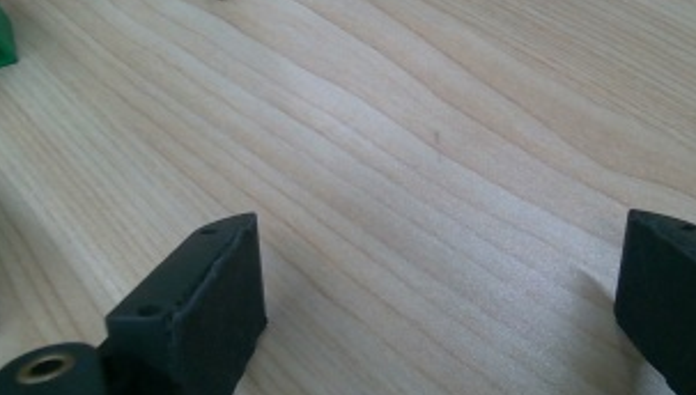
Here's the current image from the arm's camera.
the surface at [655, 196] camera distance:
11.2 centimeters
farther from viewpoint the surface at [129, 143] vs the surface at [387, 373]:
The surface at [129, 143]
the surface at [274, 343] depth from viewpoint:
10.2 centimeters
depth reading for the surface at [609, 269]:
10.4 centimeters
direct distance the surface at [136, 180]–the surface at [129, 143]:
1.2 centimeters
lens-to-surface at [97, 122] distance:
13.7 centimeters
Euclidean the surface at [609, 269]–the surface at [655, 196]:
2.4 centimeters
